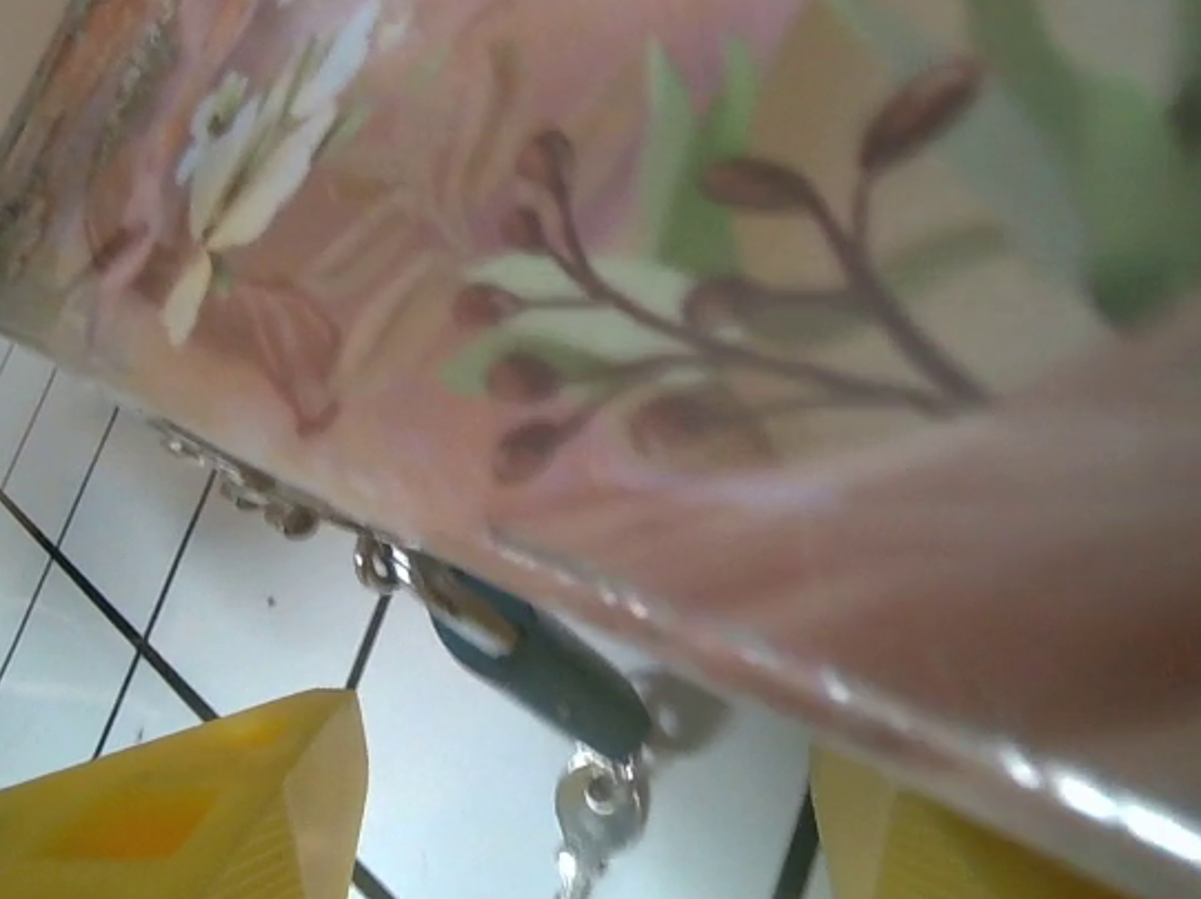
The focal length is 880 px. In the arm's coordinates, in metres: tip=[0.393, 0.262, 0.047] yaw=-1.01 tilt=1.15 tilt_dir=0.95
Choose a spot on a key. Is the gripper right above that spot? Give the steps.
Key: at (600, 806)
Going straight down, the gripper lands at: (757, 768)
Error right in the image: about -0.026 m
Error up in the image: about -0.002 m
Image right, in the arm's axes = (cos(yaw), sin(yaw)) = (cos(-1.01), sin(-1.01)) = (0.532, -0.847)
Image up, in the arm's axes = (-sin(yaw), cos(yaw)) = (0.847, 0.532)
Move = error right * image right + error up * image up = -0.026 * (0.532, -0.847) + (-0.002) * (0.847, 0.532) = (-0.016, 0.021) m
New position = tip + move = (0.393, 0.262) + (-0.016, 0.021) = (0.377, 0.283) m
Distance to move = sqrt((-0.016)^2 + 0.021^2) = 0.026 m
Lined up (within 0.02 m)? 0.026 >= 0.02, so no
